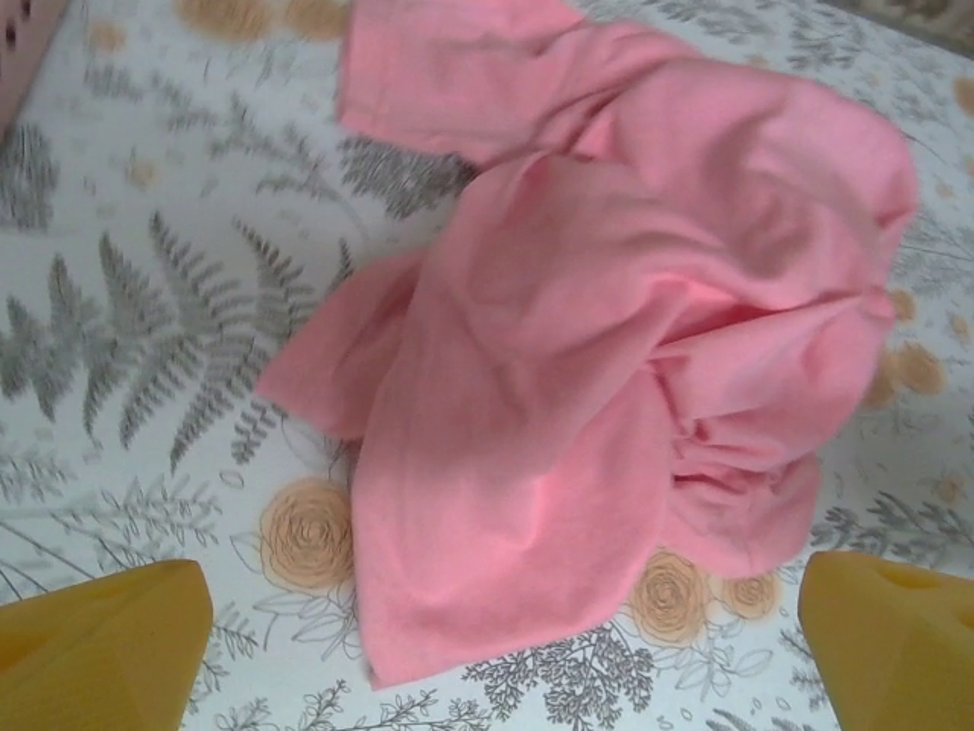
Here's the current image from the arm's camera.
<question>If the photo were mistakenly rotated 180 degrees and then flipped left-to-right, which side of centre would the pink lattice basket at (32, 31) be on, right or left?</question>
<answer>Left</answer>
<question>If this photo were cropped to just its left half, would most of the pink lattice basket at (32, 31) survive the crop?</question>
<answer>Yes</answer>
